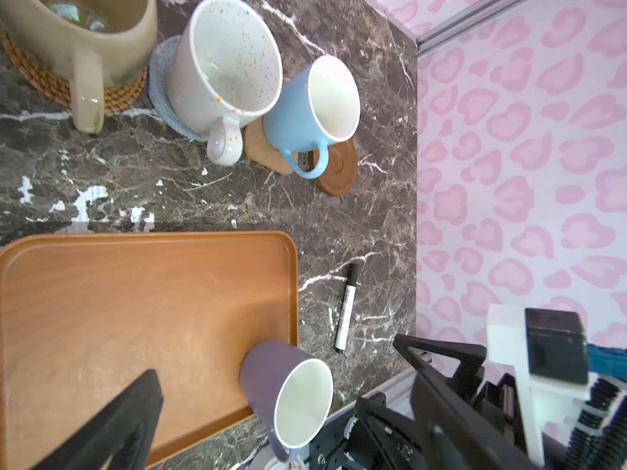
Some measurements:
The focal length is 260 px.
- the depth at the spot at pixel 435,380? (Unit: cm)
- 8.9 cm.
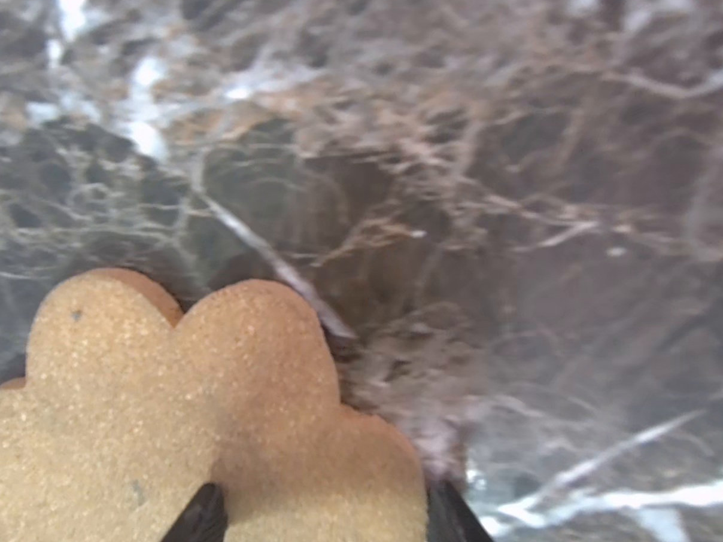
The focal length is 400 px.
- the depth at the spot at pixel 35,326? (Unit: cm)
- 8.5 cm.
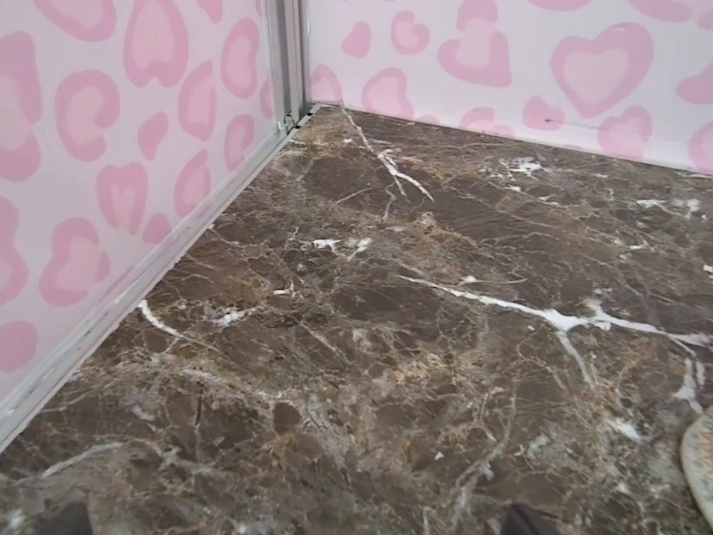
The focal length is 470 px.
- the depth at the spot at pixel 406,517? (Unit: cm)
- 22.6 cm.
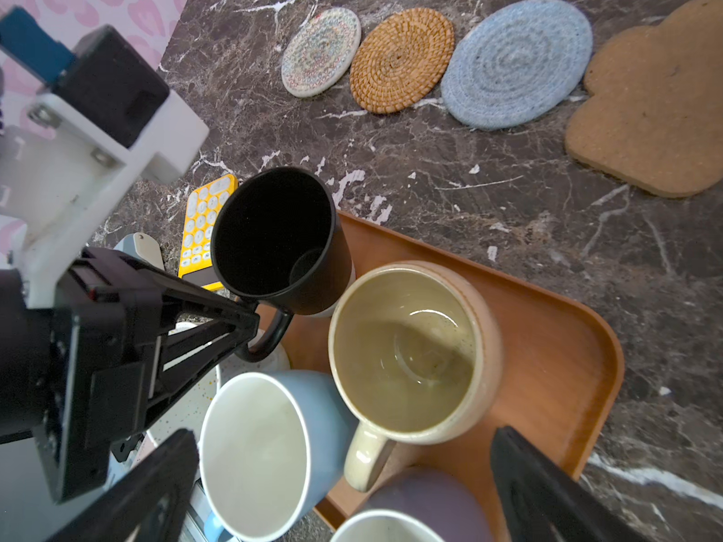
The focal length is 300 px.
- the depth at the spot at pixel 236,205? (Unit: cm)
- 21.2 cm.
